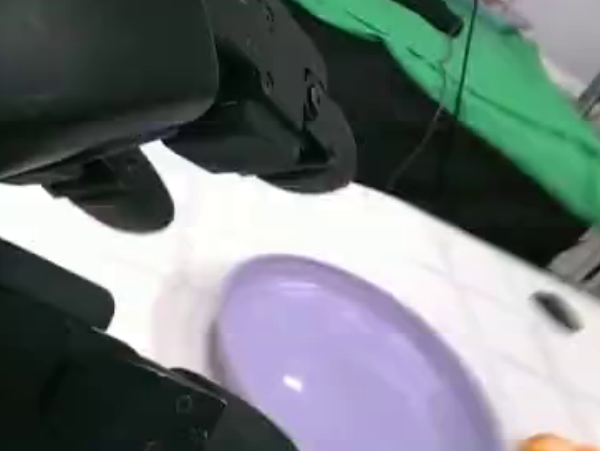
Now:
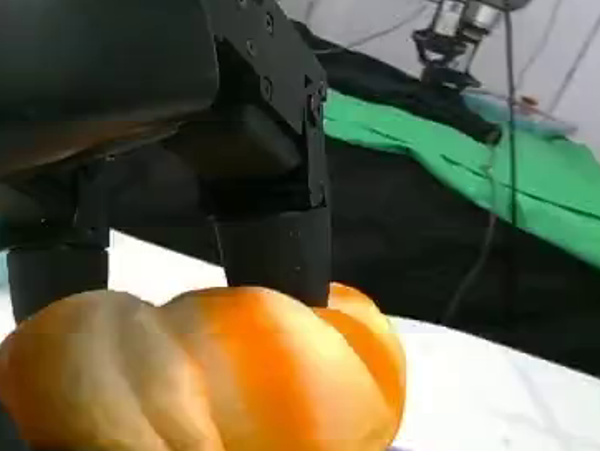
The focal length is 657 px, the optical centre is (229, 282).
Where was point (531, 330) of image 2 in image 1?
[452, 205]
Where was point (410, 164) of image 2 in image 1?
[381, 52]
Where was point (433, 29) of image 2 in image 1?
out of view
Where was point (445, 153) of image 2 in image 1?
[410, 45]
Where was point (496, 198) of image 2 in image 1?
[445, 91]
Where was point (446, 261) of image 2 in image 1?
[396, 139]
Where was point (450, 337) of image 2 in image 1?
[390, 202]
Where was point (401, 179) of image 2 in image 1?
[371, 65]
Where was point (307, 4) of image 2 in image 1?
out of view
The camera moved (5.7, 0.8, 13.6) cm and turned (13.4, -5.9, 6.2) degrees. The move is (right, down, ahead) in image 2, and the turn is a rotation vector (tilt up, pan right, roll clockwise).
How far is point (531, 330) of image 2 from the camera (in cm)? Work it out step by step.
In image 1: (452, 205)
Lens distortion: small
Corrected for the turn = (452, 205) rotated by (-13.4, 5.9, -6.2) degrees = (528, 331)
Parallax in x = 528 - 531 = -3 px, too small to triangulate
Depth: about 72.0 cm
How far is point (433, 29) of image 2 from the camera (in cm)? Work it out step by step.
In image 1: out of view, so can't triangulate
Depth: about 104.6 cm
